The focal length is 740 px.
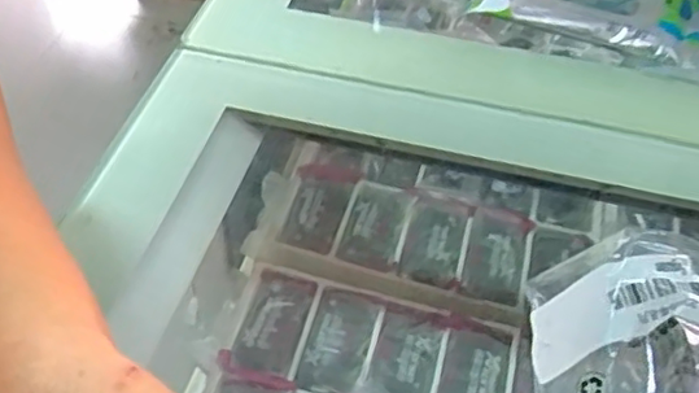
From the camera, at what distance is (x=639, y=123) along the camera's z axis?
41.0cm

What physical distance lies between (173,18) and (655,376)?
73.58 inches

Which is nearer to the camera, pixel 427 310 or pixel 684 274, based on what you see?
pixel 684 274

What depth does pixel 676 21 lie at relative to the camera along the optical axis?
462 mm

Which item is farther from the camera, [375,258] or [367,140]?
[375,258]

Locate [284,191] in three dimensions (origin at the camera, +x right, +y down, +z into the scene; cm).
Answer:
(-5.2, -0.4, 58.9)

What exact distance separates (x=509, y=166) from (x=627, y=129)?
71 mm

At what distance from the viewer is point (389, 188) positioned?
580 millimetres

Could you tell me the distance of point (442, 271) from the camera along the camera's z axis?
20.99 inches

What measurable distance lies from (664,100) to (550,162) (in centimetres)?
8.8

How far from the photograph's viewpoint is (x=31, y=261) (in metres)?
0.170

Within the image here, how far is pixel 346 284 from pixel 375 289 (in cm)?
2.0

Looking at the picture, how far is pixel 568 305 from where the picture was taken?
11.72 inches

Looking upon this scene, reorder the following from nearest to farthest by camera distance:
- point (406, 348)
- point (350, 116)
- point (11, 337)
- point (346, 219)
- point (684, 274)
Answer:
point (11, 337) < point (684, 274) < point (350, 116) < point (406, 348) < point (346, 219)

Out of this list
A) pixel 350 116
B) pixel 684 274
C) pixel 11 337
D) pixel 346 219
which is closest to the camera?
pixel 11 337

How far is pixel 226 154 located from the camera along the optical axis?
43.3 centimetres

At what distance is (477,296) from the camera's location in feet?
1.715

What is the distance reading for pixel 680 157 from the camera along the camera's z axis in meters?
0.392

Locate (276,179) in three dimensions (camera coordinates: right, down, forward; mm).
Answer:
(-59, -14, 599)

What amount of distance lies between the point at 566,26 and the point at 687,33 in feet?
0.235

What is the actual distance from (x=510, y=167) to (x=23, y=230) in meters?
0.276

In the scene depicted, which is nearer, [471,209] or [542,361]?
[542,361]

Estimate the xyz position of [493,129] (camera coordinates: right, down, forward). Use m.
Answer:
(0.078, -0.037, 0.408)
